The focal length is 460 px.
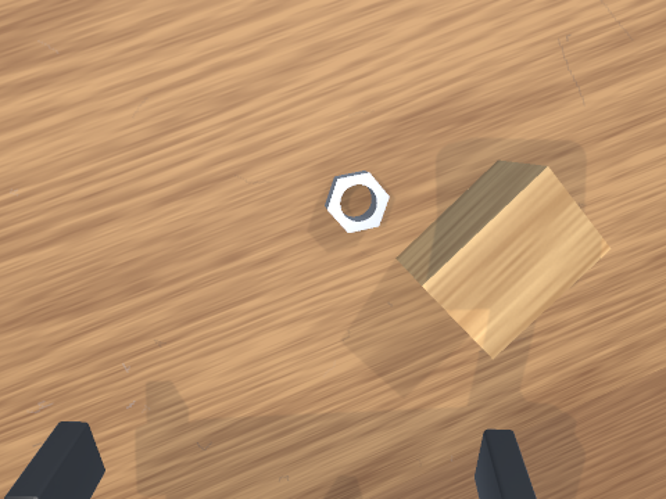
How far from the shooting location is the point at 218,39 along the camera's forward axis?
0.13 metres

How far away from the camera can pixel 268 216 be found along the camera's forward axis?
0.14 meters

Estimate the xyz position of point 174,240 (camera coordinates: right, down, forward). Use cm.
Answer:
(-4.6, -0.3, 13.9)

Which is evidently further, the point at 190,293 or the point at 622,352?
the point at 622,352

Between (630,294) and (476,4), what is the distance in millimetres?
113

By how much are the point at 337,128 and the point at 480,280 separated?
6.0cm

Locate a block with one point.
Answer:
[504, 252]

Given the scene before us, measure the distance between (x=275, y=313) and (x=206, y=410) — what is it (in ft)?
0.13

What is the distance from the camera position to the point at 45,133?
0.13m

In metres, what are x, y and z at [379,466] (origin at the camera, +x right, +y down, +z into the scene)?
(0.017, 0.078, 0.166)

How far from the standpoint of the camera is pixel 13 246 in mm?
135

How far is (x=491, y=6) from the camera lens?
0.13 meters

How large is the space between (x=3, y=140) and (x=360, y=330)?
0.370ft

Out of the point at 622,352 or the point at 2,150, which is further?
the point at 622,352

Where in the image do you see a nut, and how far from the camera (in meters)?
(369, 214), 0.138 meters

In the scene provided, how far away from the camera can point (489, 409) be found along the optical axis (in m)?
0.17

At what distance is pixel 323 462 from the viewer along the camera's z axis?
0.16 m

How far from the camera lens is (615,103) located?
0.14 m
